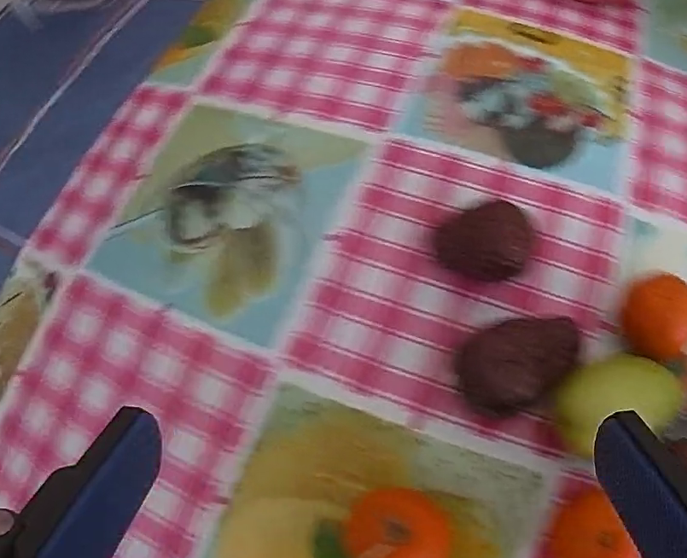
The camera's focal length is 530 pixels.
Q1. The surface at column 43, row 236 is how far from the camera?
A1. 9.9 inches.

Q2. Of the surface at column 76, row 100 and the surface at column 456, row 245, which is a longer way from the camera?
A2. The surface at column 76, row 100.

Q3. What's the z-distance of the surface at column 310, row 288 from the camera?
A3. 8.6 inches.

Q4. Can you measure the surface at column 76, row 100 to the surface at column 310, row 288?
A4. 8.5 inches.

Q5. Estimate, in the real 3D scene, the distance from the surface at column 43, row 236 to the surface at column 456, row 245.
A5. 8.4 inches.

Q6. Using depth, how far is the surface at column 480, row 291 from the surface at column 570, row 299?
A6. 1.5 inches.

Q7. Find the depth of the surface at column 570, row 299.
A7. 8.0 inches.

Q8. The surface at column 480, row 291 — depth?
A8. 8.2 inches.

